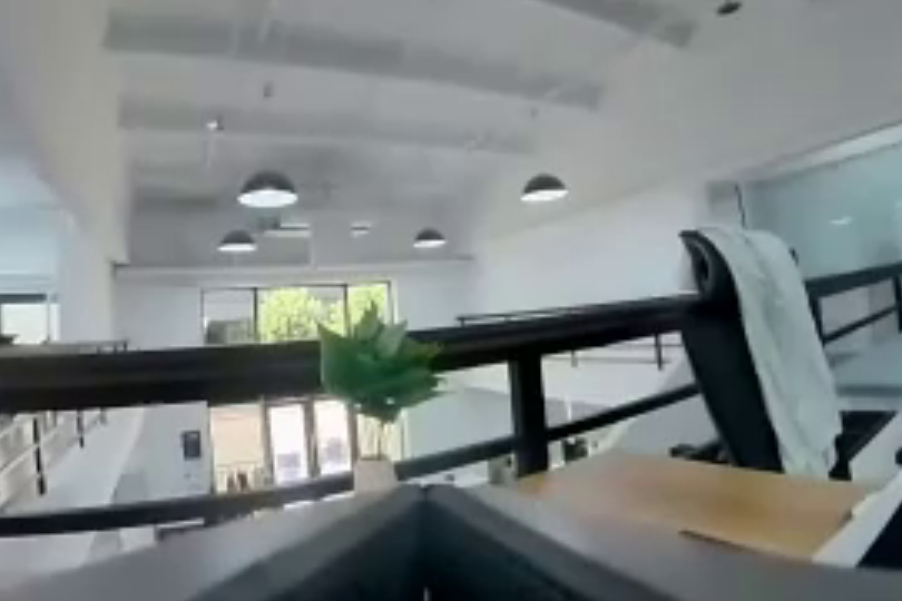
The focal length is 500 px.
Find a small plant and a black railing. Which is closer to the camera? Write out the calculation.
Small plant: at (382, 365), depth ≈ 48.9 cm
Black railing: at (15, 372), depth ≈ 58.7 cm
Depths: 48.9 < 58.7
Answer: small plant
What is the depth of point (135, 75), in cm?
458.1
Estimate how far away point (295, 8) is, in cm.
415.1
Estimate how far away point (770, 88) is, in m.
4.32
